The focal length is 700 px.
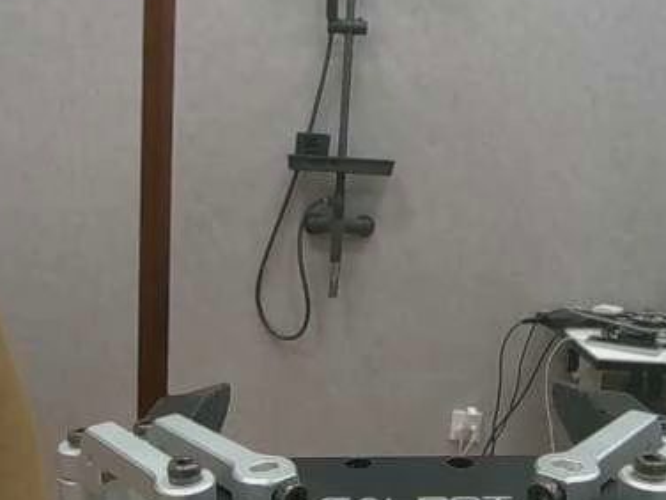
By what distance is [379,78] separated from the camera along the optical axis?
1.90 m

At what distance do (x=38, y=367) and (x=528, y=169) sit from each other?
1.51m

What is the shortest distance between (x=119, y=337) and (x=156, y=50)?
3.690ft

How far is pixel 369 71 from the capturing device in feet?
6.24

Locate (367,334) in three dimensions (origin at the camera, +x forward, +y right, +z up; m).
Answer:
(1.983, 0.099, -0.238)

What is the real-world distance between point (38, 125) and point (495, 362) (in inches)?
57.01

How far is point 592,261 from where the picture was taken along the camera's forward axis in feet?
6.32

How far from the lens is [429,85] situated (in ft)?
6.22

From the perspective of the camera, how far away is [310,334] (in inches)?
78.41

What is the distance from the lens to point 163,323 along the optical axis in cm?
117.2

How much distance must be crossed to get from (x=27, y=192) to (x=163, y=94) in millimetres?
1071

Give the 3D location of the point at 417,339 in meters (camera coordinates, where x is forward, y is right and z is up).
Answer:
(1.978, 0.239, -0.253)

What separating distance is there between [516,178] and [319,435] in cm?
91.9

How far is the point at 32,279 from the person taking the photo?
6.608ft

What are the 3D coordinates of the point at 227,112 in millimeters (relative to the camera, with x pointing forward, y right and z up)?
(1933, -290, 380)

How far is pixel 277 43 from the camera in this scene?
6.252ft

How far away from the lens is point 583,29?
1.86 meters

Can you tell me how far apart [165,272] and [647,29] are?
146.7 centimetres
